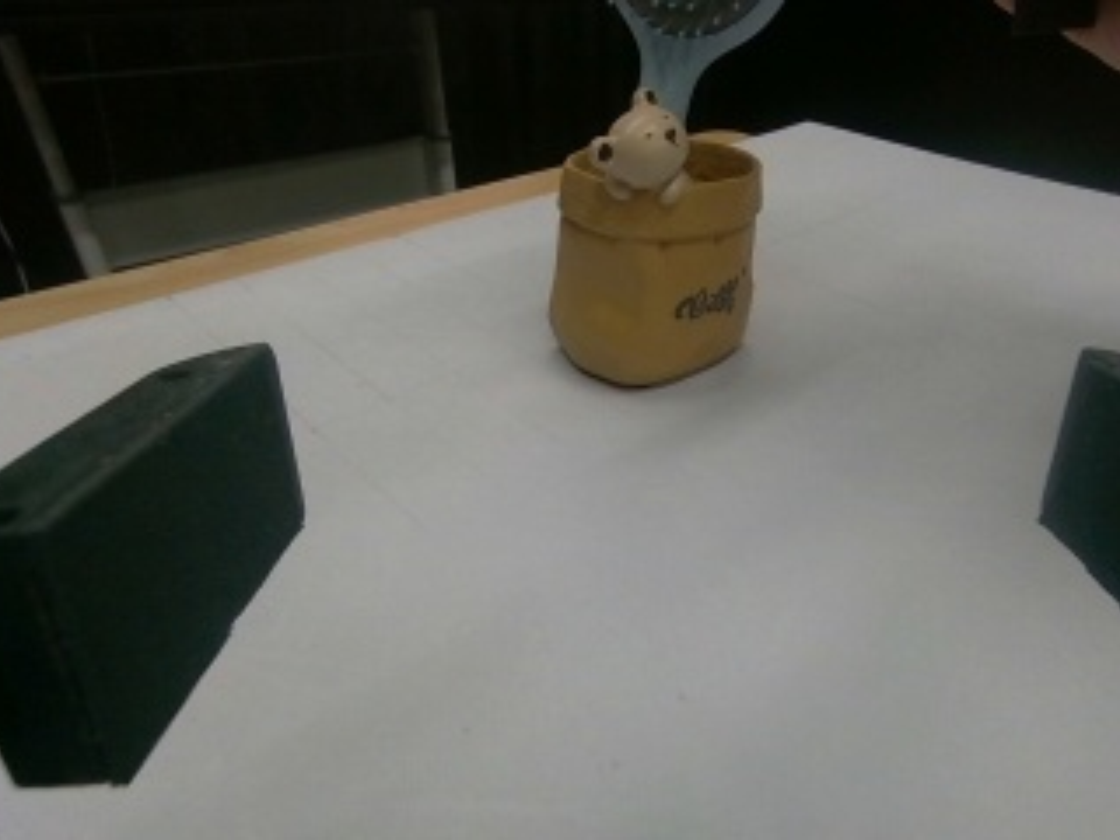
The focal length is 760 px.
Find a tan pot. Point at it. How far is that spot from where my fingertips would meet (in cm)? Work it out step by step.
Where the fingertips would meet: at (668, 388), depth ≈ 10.8 cm
Tan pot: at (652, 288), depth ≈ 27.4 cm
Ahead = object depth - fingertip depth = 27.4 - 10.8 = 16.6 cm
Right of the fingertips ≈ 0.2 cm
Down from the fingertips ≈ -4.3 cm
Straight-line distance = sqrt(ahead^2 + right^2 + down^2) = sqrt(16.6^2 + 0.2^2 + (-4.3)^2) = 17.1 cm
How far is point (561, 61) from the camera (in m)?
2.04
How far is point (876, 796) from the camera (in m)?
0.16
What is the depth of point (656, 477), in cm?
25.3
